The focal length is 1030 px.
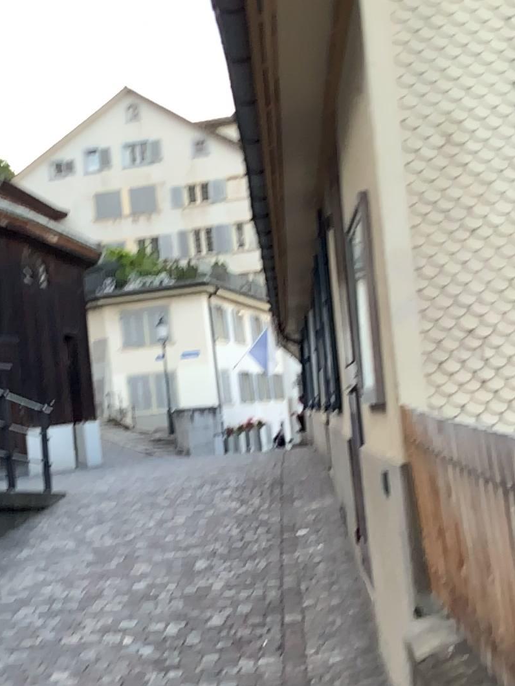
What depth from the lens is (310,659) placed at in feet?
15.6

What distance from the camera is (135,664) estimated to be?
4.95 metres

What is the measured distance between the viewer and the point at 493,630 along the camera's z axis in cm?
201

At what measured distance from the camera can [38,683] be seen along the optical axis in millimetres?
4788

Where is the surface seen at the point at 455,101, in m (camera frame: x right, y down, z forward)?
(0.59, -0.71, 3.08)

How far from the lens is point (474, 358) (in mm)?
3035

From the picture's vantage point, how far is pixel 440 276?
10.0ft

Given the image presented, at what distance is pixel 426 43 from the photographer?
3094 mm

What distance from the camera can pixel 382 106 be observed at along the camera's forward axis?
3.09 meters

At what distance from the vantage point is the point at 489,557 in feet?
6.41
